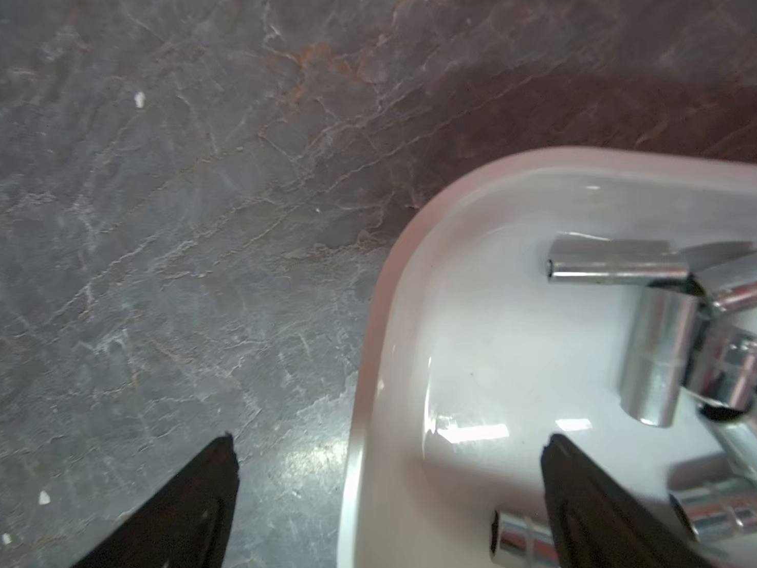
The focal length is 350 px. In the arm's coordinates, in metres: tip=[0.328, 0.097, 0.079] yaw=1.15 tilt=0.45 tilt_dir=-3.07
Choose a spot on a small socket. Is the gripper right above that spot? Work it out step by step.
Small socket: pixel (519, 538)
Going straight down, the gripper lands at: (419, 365)
Error right in the image ~ 0.047 m
Error up in the image ~ -0.072 m
Image right, in the arm's axes = (cos(yaw), sin(yaw)) = (cos(1.15), sin(1.15)) = (0.408, 0.913)
Image up, in the arm's axes = (-sin(yaw), cos(yaw)) = (-0.913, 0.408)
Move = error right * image right + error up * image up = 0.047 * (0.408, 0.913) + (-0.072) * (-0.913, 0.408) = (0.085, 0.014) m
Target = tip + move = (0.328, 0.097) + (0.085, 0.014) = (0.413, 0.111) m
Distance to move = sqrt(0.085**2 + 0.014**2) = 0.086 m
Lined up (within 0.02 m)? 0.086 >= 0.02, so no
